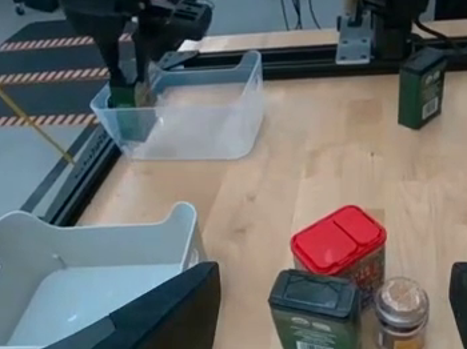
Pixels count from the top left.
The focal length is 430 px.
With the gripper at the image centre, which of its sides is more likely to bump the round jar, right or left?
Right
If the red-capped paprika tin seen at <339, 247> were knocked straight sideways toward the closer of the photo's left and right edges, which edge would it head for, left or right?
Right
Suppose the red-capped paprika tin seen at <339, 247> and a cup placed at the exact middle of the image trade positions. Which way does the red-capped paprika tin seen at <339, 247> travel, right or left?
Left
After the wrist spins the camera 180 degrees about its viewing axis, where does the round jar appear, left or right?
Left
